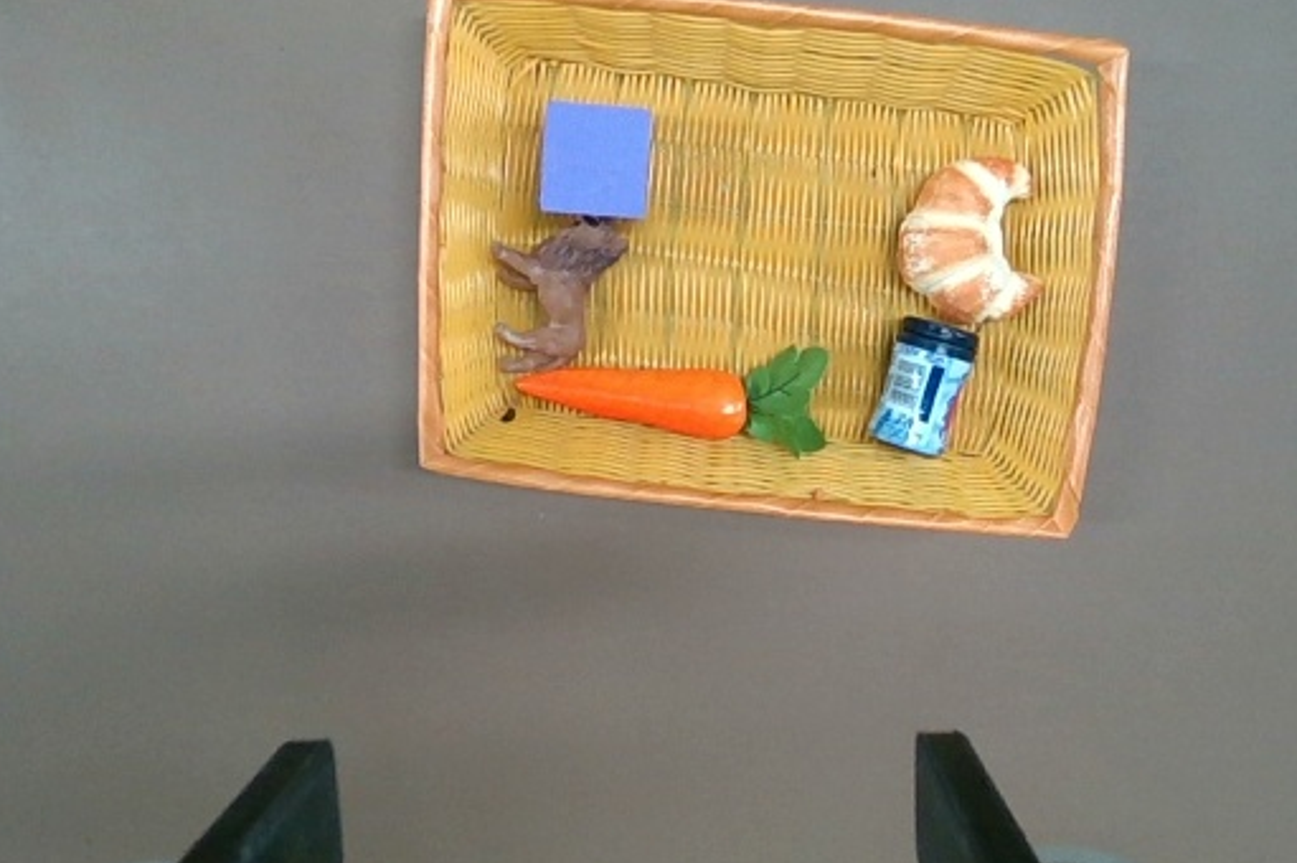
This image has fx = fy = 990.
[INFO] the yellow basket physical width: 15 in
[INFO] the yellow basket depth value: 24 in
